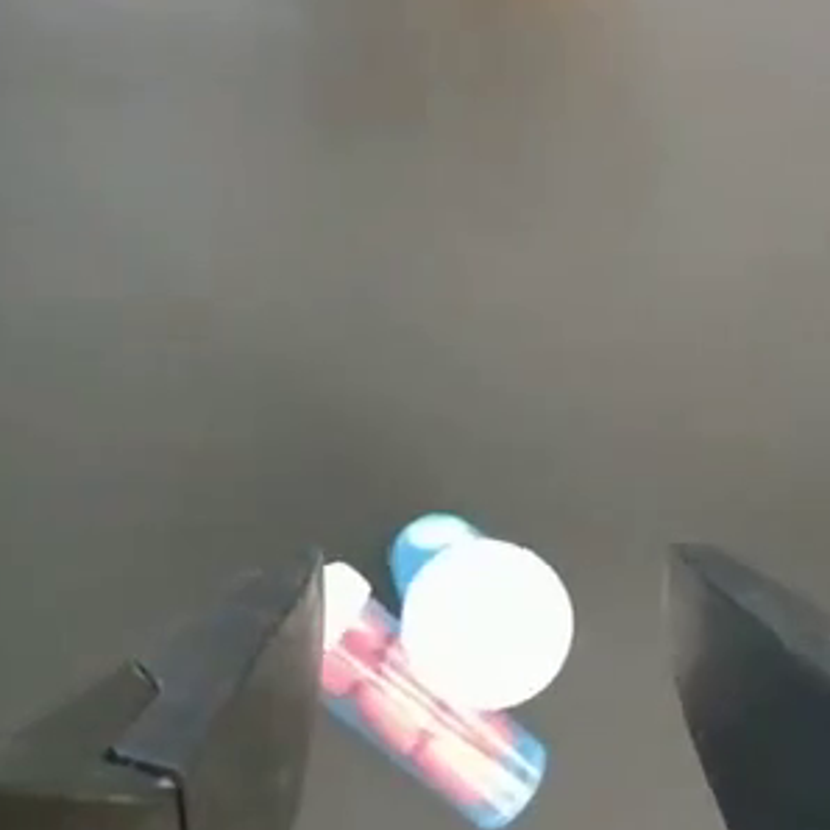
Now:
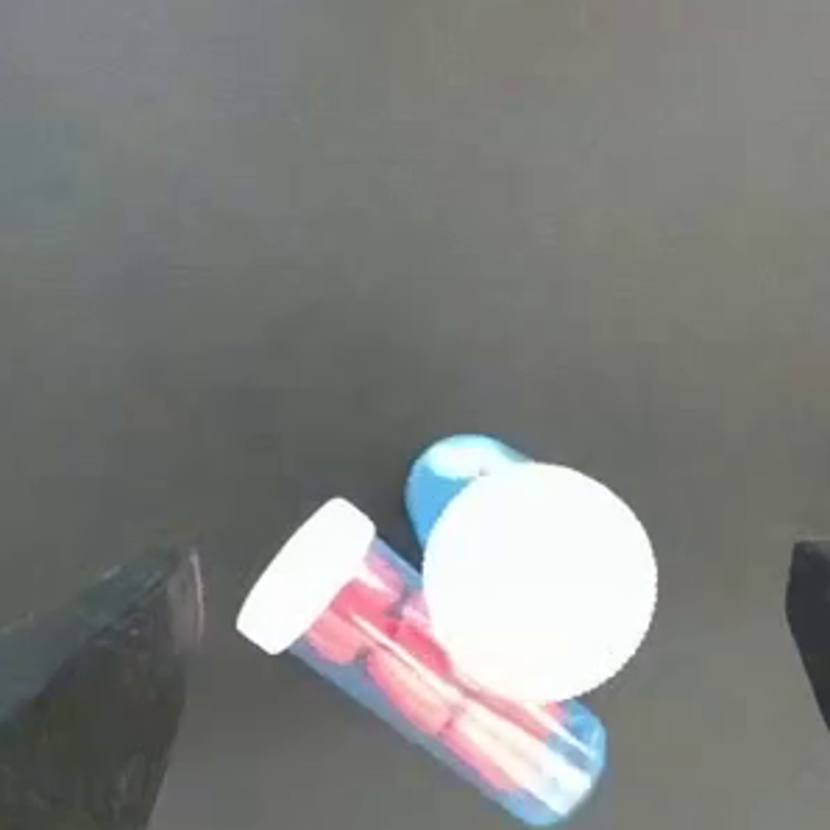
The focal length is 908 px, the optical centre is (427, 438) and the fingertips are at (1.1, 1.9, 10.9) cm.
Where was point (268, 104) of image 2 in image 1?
[283, 235]
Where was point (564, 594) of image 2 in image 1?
[507, 639]
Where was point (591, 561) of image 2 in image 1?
[528, 621]
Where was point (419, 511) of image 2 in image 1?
[398, 570]
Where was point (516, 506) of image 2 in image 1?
[475, 576]
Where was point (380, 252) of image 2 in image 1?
[370, 361]
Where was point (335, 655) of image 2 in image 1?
[333, 688]
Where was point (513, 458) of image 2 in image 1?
[474, 534]
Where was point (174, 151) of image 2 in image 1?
[208, 271]
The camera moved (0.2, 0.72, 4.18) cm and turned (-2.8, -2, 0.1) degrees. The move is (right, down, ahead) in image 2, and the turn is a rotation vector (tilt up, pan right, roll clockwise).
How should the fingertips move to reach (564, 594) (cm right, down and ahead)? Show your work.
In image 1: (507, 639)
Lens distortion: small
Corrected for the turn = (507, 639) rotated by (2.8, 2, -0.1) degrees = (538, 593)
Disparity in x = 538 - 564 = -26 px
Pixels from centre = 538 - 427 = 111 px
Depth = (focal length * move right - pixels from centre * move ahead) / disparity = (908 * 0.2 - 111 * 4.18) / (-26) = (181.6 - 463.98) / (-26) = -282.38 / (-26) = 10.9 cm
Right of the camera = (x - centre x) * depth / focal length = (564 - 427) * 10.9 / 908 = 1.6 cm
Down from the camera = (y - centre y) * depth / focal length = (594 - 438) * 10.9 / 908 = 1.9 cm
Offset = (right, down, depth) - fingertips = (1.6, 1.9, 10.9) - (1.1, 1.9, 10.9) = (0.5, 0.0, 0.0) cm
If I closed now, would that point be between the fingertips? yes
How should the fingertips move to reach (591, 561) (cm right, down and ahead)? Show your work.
In image 1: (528, 621)
Lens distortion: small
Corrected for the turn = (528, 621) rotated by (2.8, 2, -0.1) degrees = (560, 576)
Disparity in x = 560 - 591 = -31 px
Pixels from centre = 560 - 427 = 133 px
Depth = (focal length * move right - pixels from centre * move ahead) / disparity = (908 * 0.2 - 133 * 4.18) / (-31) = (181.6 - 555.94) / (-31) = -374.34 / (-31) = 12.1 cm
Right of the camera = (x - centre x) * depth / focal length = (591 - 427) * 12.1 / 908 = 2.2 cm
Down from the camera = (y - centre y) * depth / focal length = (561 - 438) * 12.1 / 908 = 1.6 cm
Offset = (right, down, depth) - fingertips = (2.2, 1.6, 12.1) - (1.1, 1.9, 10.9) = (1.1, -0.3, 1.2) cm
If I closed now, would that point be between the fingertips? maybe
